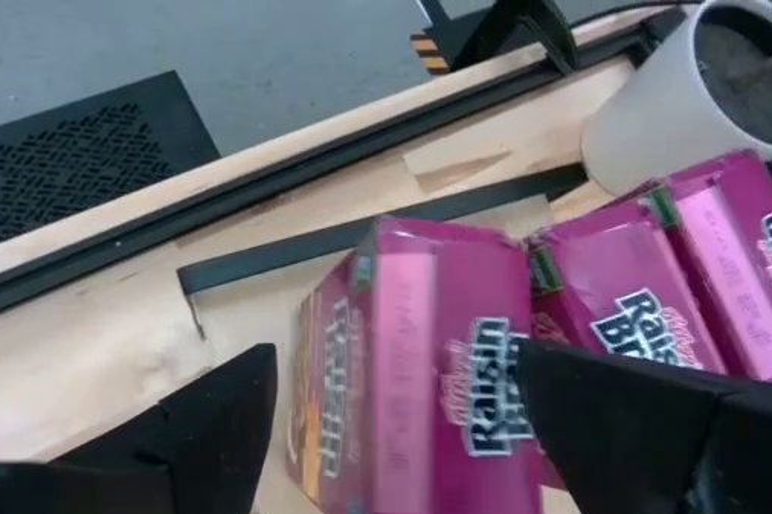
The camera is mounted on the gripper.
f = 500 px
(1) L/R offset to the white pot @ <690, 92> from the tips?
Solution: Roughly 248 millimeters to the right for the white pot @ <690, 92>.
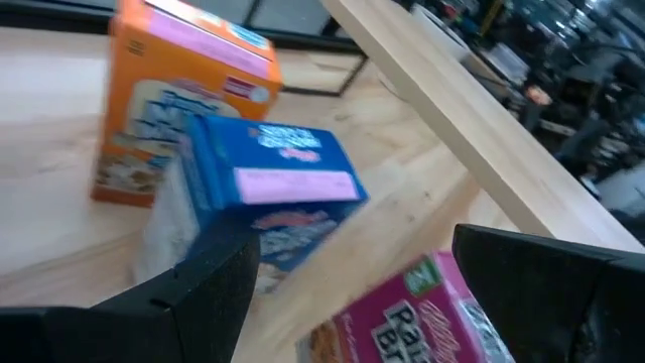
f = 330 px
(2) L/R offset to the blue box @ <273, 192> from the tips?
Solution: Roughly 29 millimeters to the left for the blue box @ <273, 192>.
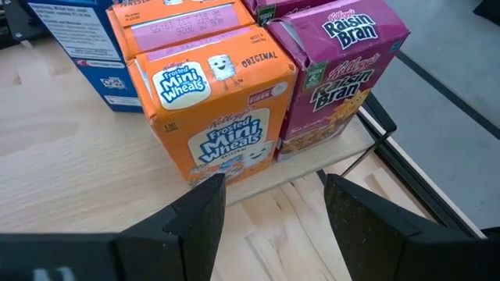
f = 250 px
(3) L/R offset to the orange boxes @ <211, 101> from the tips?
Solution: Roughly 29 millimeters to the left for the orange boxes @ <211, 101>.
